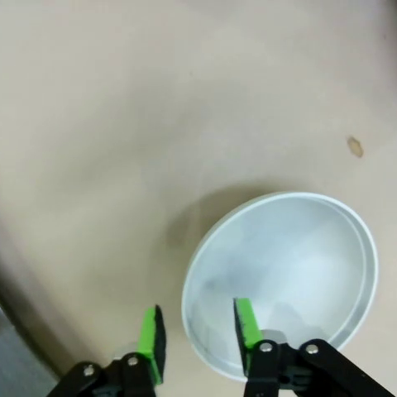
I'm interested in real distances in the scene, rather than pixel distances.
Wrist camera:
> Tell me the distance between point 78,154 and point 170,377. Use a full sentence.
Going straight from point 78,154 to point 170,377 covers 17.5 cm.
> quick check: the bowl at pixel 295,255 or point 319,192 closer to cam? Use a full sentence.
Of the bowl at pixel 295,255 and point 319,192, nearest the camera position is the bowl at pixel 295,255.
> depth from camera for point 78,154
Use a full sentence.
Point 78,154 lies at roughly 16.2 cm from the camera.
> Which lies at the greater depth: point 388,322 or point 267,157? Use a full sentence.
Between point 267,157 and point 388,322, the one that lies farther from the camera is point 388,322.
